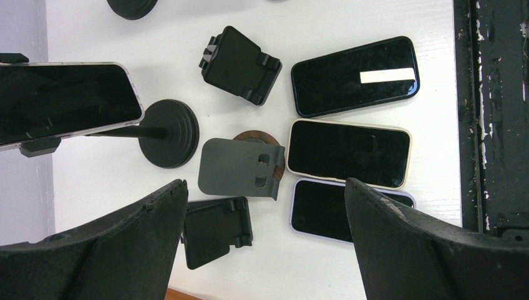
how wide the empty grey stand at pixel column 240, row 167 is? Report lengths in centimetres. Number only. 9.3
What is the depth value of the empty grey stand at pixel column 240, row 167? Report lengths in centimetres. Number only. 32.6
